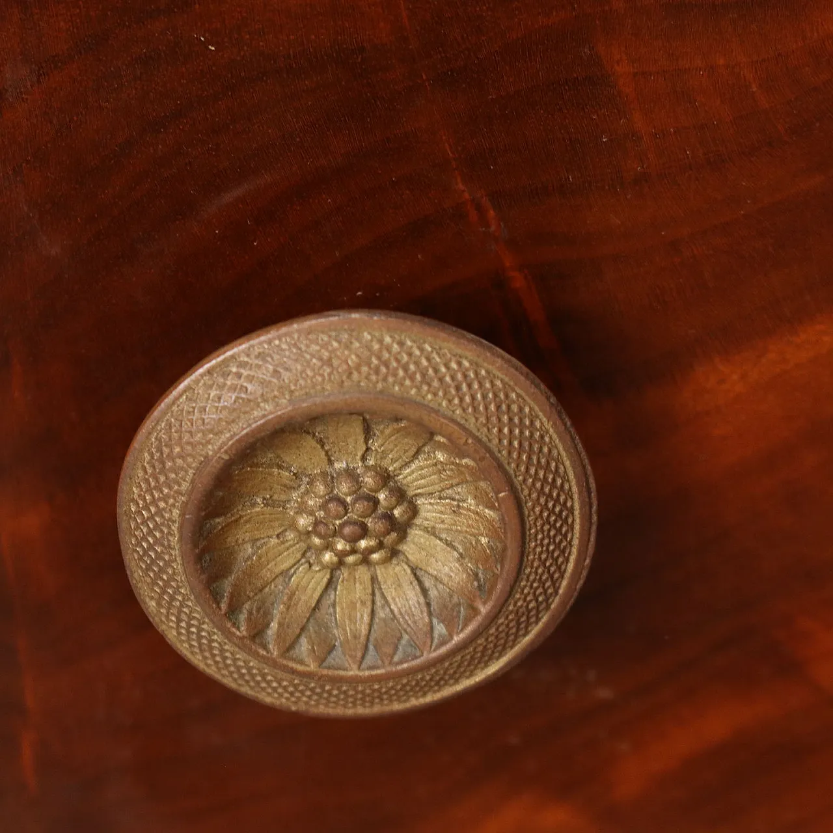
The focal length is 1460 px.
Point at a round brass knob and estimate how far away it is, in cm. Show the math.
Position in the image: (355, 512)
Edge pixels: (122, 526), (595, 505)
Size in the image = sqrt((595 - 122)**2 + (526 - 505)**2) = 473 px
Physical size ~ 3.9 cm
Distance = focal length * physical size / size in the image = 1460 * 3.9 / 473 = 12.0 cm
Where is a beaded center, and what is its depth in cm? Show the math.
Position in the image: (353, 517)
Edge pixels: (296, 528), (414, 504)
Size in the image = sqrt((414 - 296)**2 + (528 - 504)**2) = 120 px
Physical size ~ 1.0 cm
Distance = focal length * physical size / size in the image = 1460 * 1.0 / 120 = 12.2 cm
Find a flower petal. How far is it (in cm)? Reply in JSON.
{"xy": [354, 612], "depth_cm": 12.6}
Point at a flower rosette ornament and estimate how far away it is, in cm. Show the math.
Position in the image: (351, 543)
Edge pixels: (199, 550), (504, 533)
Size in the image = sqrt((504 - 199)**2 + (550 - 533)**2) = 305 px
Physical size ~ 2.6 cm
Distance = focal length * physical size / size in the image = 1460 * 2.6 / 305 = 12.4 cm
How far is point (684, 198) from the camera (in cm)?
12.1
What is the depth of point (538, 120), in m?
0.119
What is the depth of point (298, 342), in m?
0.114
